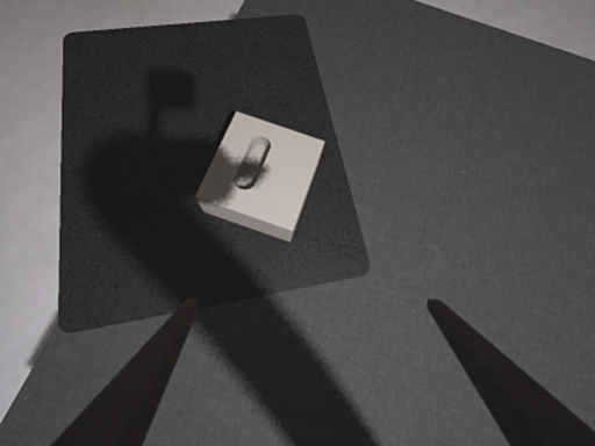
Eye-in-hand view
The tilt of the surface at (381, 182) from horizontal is 0°.
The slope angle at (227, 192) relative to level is 0°.
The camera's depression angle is 72°.
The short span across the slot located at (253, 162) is 2.6 cm.
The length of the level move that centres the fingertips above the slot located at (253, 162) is 18.2 cm.
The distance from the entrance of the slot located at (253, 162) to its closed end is 2.0 cm.
